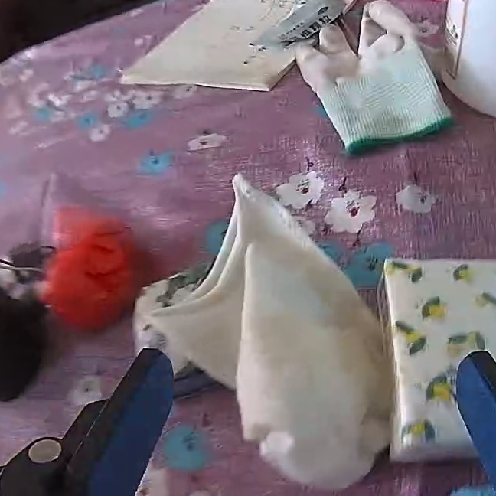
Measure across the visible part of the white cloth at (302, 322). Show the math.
Actual span: about 6.2 cm
Edge pixels: (234, 390), (348, 278)
Span in the image = sqrt((348 - 234)^2 + (390 - 278)^2) = 160 px
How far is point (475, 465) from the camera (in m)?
0.15
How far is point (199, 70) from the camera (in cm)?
39.6
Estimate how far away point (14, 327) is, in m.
0.21
